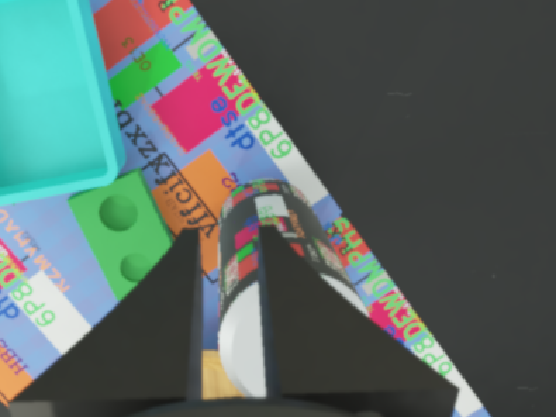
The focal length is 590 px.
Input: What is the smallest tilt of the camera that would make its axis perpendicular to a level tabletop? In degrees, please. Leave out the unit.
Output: 18
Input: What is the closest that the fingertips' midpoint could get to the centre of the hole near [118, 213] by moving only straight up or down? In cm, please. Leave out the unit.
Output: 7
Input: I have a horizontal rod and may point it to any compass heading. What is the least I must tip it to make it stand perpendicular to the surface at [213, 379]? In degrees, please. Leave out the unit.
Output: 90
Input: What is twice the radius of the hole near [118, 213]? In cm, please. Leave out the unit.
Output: 2
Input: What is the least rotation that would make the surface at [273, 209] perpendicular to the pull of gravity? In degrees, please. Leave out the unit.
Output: 90
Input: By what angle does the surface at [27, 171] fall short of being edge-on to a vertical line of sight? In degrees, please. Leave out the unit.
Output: 90
